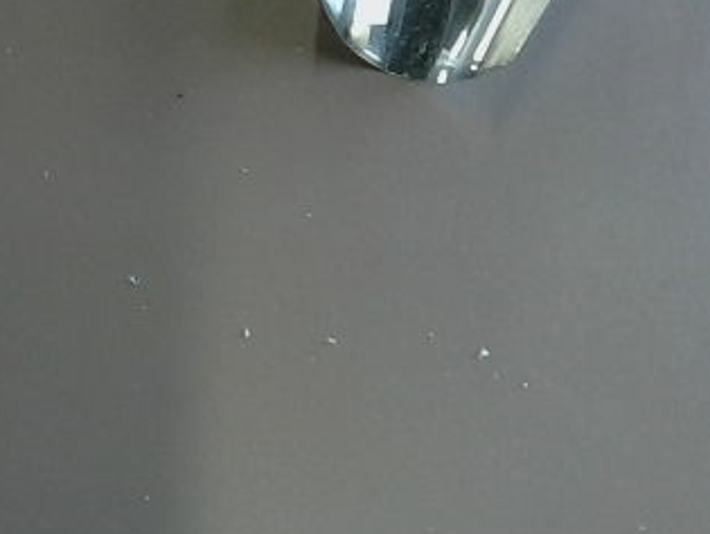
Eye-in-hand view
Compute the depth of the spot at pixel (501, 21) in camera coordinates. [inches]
About 13.2 inches.

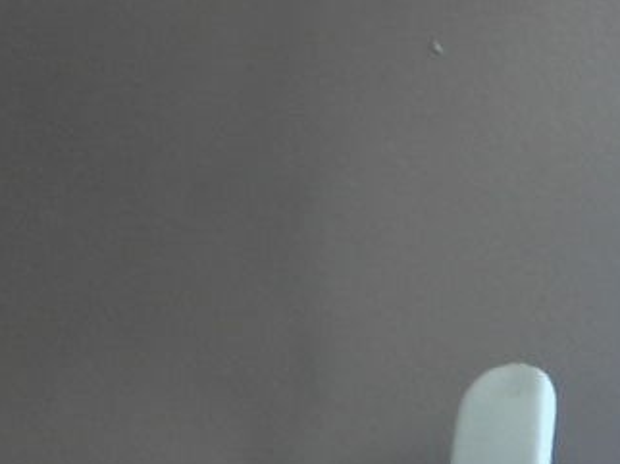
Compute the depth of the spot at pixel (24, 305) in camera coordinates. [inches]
About 9.0 inches.

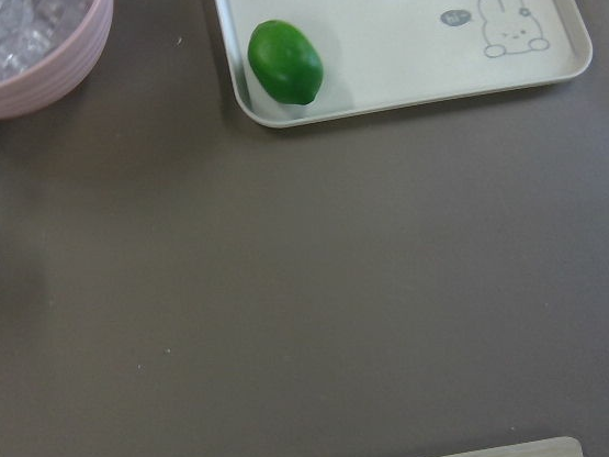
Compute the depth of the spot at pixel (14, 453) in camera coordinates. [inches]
About 13.0 inches.

